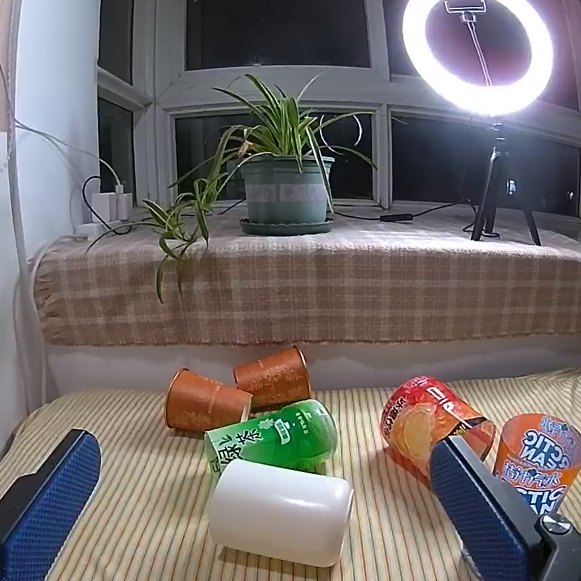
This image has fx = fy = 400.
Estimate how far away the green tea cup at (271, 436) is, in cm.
37.3
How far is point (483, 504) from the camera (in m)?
0.07
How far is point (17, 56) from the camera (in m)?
0.40
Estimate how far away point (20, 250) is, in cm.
50.2
